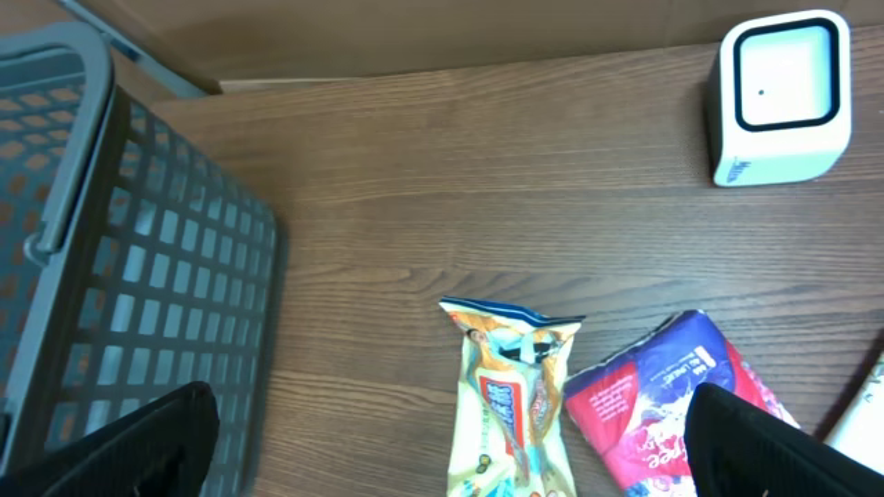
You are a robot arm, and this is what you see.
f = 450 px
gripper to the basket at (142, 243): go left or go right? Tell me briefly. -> Should be left.
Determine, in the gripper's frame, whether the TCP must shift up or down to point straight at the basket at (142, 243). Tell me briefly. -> You'd move down.
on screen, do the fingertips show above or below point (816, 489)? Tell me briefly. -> The fingertips appear above point (816, 489) in the frame.
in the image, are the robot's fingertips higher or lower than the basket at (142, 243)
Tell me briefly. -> In the image, the robot's fingertips appear lower than the basket at (142, 243).
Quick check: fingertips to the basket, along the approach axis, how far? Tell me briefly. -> 22.9cm.
